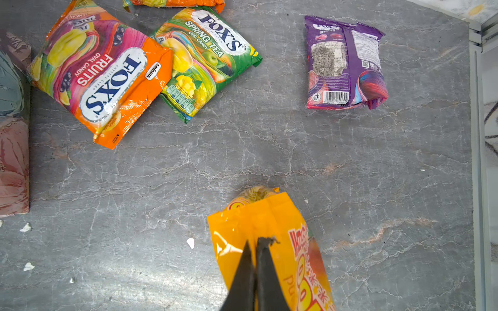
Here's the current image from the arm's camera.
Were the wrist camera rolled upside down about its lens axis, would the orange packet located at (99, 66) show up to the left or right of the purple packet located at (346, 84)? right
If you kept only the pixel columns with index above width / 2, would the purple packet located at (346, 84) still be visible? yes
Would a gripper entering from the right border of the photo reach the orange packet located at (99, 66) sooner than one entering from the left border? no
